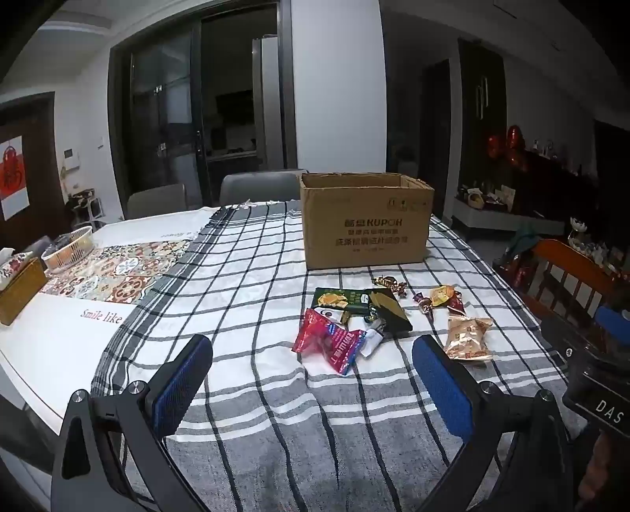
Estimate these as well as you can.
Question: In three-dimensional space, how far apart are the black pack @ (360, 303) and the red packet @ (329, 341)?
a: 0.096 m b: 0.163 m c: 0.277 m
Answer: a

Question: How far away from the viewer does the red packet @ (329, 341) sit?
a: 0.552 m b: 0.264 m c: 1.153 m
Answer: b

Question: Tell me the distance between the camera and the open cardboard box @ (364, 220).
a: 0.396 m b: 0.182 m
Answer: a

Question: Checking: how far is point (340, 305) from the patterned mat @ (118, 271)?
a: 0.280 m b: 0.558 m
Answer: b

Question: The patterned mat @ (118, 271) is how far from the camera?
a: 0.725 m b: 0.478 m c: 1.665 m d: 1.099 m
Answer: b

